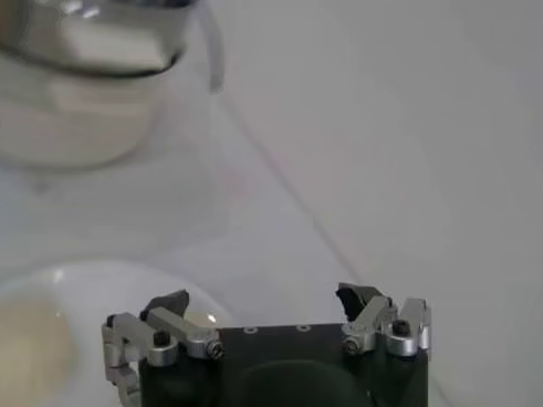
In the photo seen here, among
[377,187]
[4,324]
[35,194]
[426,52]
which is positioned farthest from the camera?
[377,187]

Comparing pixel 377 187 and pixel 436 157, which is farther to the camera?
pixel 377 187

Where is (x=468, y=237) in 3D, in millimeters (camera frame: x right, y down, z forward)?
(231, 40, 447)

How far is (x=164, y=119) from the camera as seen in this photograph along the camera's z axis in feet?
1.831

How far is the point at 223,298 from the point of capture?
428 mm

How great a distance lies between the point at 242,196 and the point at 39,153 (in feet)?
0.885

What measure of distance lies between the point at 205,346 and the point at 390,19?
473 mm

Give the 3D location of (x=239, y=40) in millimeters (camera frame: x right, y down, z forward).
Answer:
(-59, -297, 667)

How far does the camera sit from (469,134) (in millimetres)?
428

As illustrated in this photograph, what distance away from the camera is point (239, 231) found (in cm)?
50.3

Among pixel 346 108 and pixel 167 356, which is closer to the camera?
pixel 167 356

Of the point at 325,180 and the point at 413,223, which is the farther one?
the point at 325,180

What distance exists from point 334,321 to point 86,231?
33.1 centimetres

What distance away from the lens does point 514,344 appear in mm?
429

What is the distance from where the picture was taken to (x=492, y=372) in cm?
45.0

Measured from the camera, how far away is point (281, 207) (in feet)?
1.882

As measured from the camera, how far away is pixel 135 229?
1.393 ft

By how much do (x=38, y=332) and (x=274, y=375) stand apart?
0.924ft

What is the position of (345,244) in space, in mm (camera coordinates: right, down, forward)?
(114, 64, 577)

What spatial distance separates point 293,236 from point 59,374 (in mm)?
344

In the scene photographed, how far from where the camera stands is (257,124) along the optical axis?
0.657m

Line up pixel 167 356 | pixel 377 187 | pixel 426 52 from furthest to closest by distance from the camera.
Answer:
1. pixel 377 187
2. pixel 426 52
3. pixel 167 356

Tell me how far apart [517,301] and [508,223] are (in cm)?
8.7
